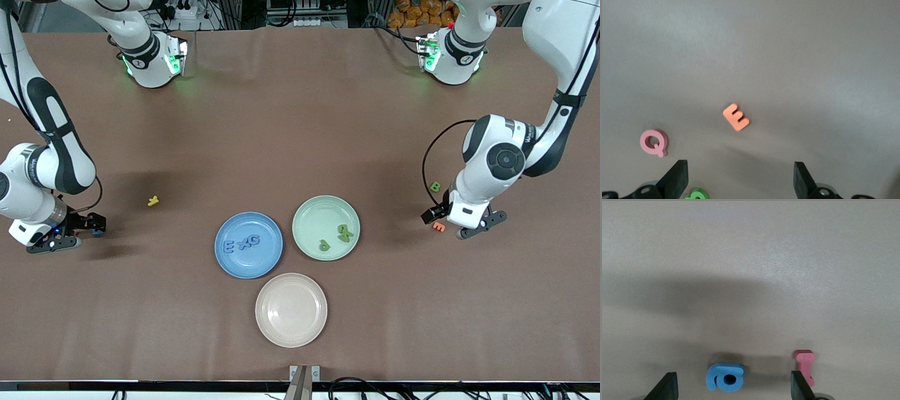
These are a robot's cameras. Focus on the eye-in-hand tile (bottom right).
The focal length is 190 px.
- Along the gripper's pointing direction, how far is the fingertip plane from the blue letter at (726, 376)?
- 0.008 m.
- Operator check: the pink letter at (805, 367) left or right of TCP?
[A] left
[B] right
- B
